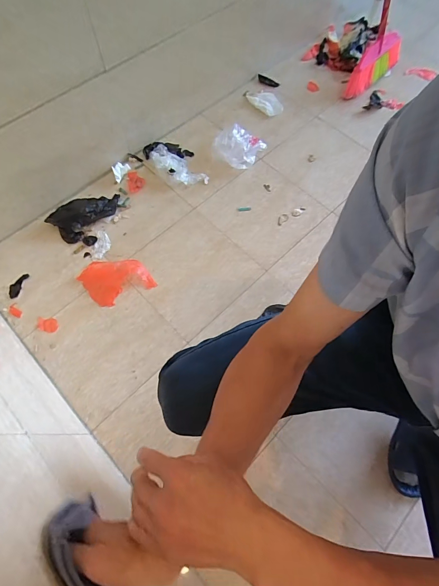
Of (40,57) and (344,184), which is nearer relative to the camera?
(40,57)

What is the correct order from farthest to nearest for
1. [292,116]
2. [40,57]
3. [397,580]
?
[292,116] → [40,57] → [397,580]

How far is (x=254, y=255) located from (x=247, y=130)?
0.46 metres

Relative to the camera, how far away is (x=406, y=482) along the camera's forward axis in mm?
676

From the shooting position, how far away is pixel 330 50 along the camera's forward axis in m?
1.24

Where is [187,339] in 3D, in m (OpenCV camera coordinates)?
(-0.080, 0.116, 0.801)

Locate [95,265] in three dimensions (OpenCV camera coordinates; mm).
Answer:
(-330, -73, 851)

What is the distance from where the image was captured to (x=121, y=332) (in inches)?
31.89

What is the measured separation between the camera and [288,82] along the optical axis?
46.52 inches

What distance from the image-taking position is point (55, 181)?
35.87 inches

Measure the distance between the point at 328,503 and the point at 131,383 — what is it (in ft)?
1.66

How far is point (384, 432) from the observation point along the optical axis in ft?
2.39

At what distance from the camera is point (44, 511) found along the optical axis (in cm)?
37.6

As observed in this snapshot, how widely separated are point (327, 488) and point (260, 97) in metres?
1.21

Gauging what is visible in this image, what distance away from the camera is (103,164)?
3.297 feet

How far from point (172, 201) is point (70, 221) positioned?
0.30m

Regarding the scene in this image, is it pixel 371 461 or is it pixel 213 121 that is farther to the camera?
pixel 213 121

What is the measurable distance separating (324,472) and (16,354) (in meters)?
0.72

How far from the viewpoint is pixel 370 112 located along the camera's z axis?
114.2cm

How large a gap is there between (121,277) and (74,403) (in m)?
0.33

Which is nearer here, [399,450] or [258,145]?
[399,450]

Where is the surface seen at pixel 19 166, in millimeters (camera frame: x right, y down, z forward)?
(-497, -316, 793)

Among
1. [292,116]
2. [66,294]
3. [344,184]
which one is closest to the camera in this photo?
[66,294]
